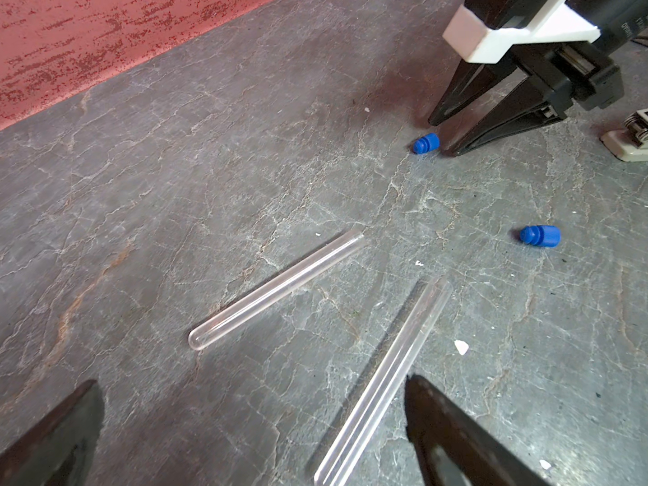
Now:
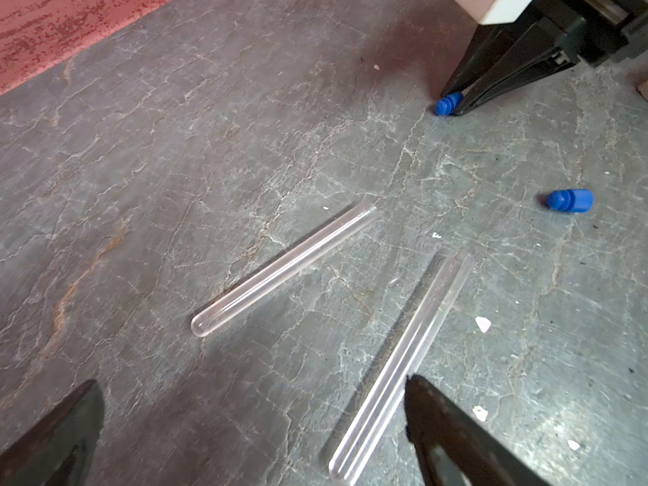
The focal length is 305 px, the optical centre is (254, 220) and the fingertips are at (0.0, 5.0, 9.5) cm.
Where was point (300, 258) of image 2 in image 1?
[293, 279]
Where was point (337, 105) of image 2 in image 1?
[331, 142]
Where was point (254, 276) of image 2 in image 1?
[249, 295]
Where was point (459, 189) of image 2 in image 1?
[440, 222]
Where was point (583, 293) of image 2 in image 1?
[553, 321]
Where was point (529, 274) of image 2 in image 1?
[504, 302]
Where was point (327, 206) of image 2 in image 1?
[319, 233]
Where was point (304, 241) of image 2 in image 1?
[296, 264]
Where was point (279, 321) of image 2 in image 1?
[271, 338]
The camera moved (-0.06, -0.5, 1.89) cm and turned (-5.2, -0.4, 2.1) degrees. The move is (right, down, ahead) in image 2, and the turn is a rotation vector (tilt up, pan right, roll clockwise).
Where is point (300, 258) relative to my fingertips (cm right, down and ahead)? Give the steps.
Match in image 1: (293, 279)
Lens distortion: small
Corrected for the turn = (293, 279) rotated by (5.2, 0.4, -2.1) degrees = (296, 249)
Shift in y = 249 − 258 = -9 px, too small to triangulate
Estimated depth ≈ 21.9 cm
Right of the camera ≈ 3.3 cm
Down from the camera ≈ 2.5 cm
Offset = (right, down, depth) − fingertips = (3.3, 2.5, 21.9) − (0.0, 5.0, 9.5) = (3.3, -2.5, 12.4) cm
Between the fingers? no
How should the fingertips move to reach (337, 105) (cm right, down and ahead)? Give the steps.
Match in image 1: (331, 142)
Lens distortion: small
Corrected for the turn = (331, 142) rotated by (5.2, 0.4, -2.1) degrees = (332, 109)
Shift in x = 332 − 337 = -5 px, too small to triangulate
Estimated depth ≈ 29.6 cm
Right of the camera ≈ 8.1 cm
Down from the camera ≈ -10.5 cm
Offset = (right, down, depth) − fingertips = (8.1, -10.5, 29.6) − (0.0, 5.0, 9.5) = (8.1, -15.5, 20.1) cm
Between the fingers? no
